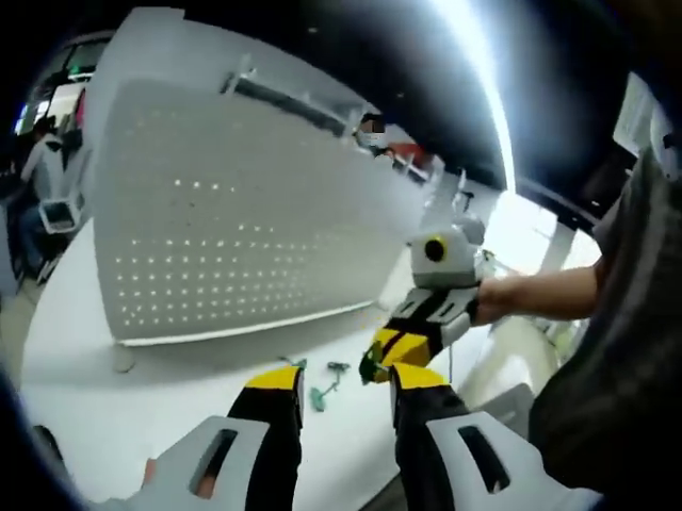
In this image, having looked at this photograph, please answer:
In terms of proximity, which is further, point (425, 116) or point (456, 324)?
point (425, 116)

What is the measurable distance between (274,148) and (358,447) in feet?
1.437

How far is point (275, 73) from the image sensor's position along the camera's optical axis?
1.979 meters

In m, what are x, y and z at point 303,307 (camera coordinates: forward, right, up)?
(0.477, -0.089, -0.102)

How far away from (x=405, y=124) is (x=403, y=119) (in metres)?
0.162

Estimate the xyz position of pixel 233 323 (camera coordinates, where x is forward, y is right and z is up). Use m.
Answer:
(0.363, -0.199, -0.114)

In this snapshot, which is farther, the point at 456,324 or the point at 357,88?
the point at 357,88

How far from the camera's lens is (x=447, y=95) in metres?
2.164

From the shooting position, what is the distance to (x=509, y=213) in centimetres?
400.5

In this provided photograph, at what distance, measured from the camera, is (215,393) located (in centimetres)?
24.4

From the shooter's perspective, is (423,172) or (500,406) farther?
(423,172)

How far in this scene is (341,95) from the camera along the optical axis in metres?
2.688

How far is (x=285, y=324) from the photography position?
0.456 m

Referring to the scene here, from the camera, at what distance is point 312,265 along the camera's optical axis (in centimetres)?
43.6

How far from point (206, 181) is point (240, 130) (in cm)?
7.6

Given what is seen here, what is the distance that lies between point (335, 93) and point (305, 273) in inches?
128.60

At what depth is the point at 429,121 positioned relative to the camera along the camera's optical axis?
10.037 ft
